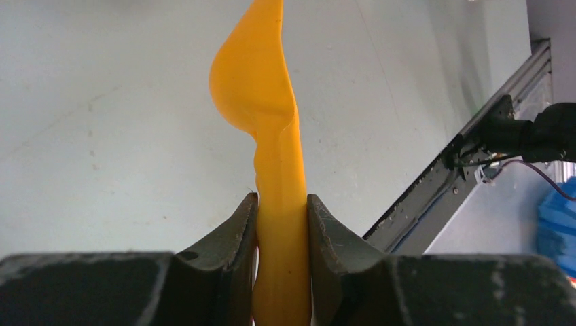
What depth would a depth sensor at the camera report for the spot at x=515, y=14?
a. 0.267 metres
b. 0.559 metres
b. 0.559 metres
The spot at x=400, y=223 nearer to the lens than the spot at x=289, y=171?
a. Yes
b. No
b. No
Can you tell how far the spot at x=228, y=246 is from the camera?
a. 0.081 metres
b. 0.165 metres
a. 0.081 metres
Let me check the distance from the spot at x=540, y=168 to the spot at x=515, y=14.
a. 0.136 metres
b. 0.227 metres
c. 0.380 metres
c. 0.380 metres
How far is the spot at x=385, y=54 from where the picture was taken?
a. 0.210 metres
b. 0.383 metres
b. 0.383 metres
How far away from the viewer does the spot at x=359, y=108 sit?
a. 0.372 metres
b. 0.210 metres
a. 0.372 metres
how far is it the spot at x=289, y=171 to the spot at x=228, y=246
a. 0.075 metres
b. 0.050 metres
b. 0.050 metres
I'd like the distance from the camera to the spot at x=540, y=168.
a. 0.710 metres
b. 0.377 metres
a. 0.710 metres
